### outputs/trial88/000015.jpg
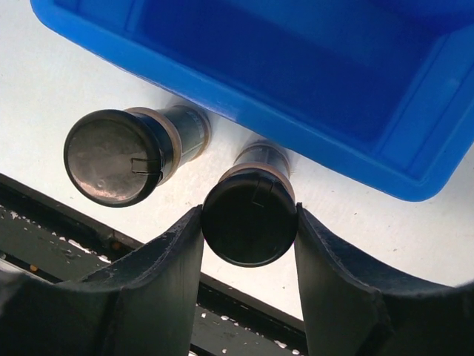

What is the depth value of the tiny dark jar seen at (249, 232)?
13.1 centimeters
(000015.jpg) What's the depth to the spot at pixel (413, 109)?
17.7 centimeters
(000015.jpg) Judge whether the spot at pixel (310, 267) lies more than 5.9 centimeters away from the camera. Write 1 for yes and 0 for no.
1
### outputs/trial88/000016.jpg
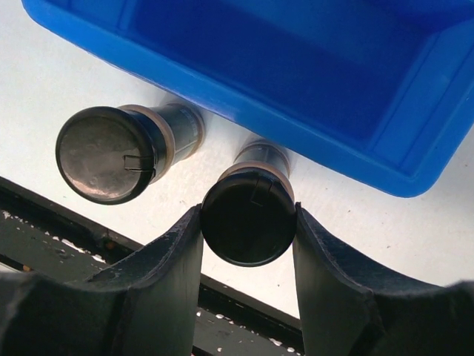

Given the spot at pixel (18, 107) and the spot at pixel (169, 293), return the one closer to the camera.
The spot at pixel (169, 293)
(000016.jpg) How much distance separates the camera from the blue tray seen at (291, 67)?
20.8 centimeters
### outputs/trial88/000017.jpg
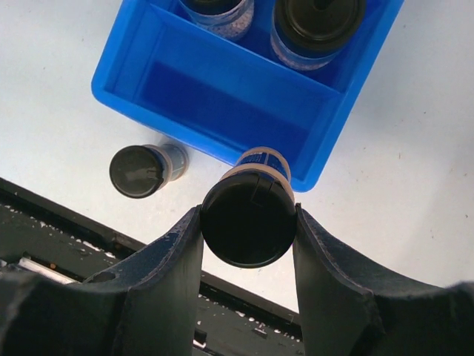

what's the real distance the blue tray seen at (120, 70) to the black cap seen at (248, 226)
21.0 centimeters
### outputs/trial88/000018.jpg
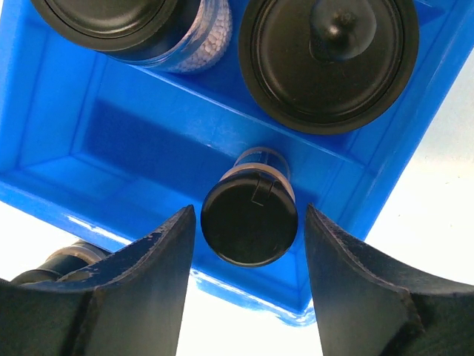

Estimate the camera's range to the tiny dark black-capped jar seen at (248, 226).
13.2 centimeters
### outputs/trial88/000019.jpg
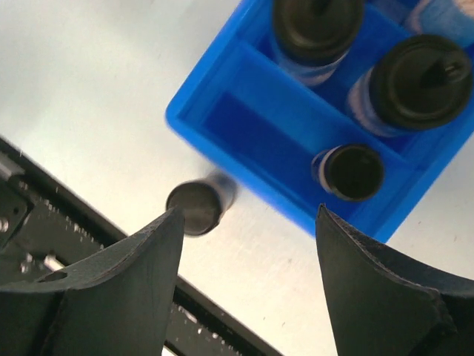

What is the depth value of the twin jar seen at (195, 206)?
23.4 centimeters
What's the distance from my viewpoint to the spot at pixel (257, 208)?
33.6 centimeters
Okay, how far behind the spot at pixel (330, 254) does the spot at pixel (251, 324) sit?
22.5 centimeters
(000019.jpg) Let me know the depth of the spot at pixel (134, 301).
8.5 centimeters
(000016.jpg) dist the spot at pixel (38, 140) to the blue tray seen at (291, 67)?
19.7 centimeters
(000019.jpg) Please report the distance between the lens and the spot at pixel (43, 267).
36.4 centimeters
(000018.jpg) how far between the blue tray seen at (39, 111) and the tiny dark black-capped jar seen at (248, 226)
14.2 centimeters
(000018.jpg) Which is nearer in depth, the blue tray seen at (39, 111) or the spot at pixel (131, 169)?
The blue tray seen at (39, 111)
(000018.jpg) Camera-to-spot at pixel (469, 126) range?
21.2 centimeters
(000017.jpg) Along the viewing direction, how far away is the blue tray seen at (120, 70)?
27.7 centimeters
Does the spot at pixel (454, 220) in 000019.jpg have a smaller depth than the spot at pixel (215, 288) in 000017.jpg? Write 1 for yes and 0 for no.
1
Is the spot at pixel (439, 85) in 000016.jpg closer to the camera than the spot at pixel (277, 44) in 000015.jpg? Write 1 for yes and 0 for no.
1
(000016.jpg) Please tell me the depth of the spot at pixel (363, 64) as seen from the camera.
20.1 centimeters
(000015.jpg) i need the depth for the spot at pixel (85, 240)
27.1 centimeters
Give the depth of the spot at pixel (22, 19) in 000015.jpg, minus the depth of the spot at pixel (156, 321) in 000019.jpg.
12.6 centimeters
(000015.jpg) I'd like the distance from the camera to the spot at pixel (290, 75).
20.8 centimeters
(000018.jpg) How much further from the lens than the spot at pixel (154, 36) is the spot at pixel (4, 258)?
17.0 centimeters
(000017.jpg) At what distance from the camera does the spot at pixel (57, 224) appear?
37.2 centimeters
